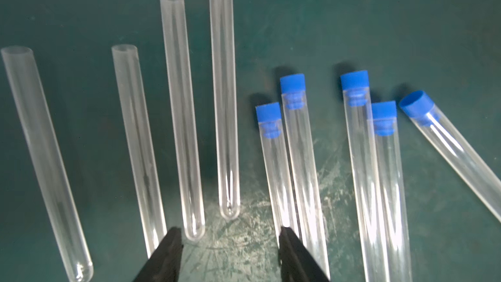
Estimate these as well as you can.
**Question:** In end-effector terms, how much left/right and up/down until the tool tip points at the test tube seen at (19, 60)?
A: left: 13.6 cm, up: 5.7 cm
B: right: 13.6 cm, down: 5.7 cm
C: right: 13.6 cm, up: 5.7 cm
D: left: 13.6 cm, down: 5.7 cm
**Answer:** A

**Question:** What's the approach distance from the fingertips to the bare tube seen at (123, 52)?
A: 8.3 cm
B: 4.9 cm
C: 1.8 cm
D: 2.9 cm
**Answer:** A

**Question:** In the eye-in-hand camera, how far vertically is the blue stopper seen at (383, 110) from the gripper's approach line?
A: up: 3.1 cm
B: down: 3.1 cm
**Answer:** A

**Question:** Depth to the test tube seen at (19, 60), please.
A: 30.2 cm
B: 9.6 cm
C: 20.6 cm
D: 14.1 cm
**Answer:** D

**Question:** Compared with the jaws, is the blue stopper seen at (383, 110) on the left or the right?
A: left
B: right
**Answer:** B

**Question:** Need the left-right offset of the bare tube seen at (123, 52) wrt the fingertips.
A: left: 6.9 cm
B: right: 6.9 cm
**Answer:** A

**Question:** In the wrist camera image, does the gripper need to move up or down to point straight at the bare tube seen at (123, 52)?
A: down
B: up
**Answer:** B

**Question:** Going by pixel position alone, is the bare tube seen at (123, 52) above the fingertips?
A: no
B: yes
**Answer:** B

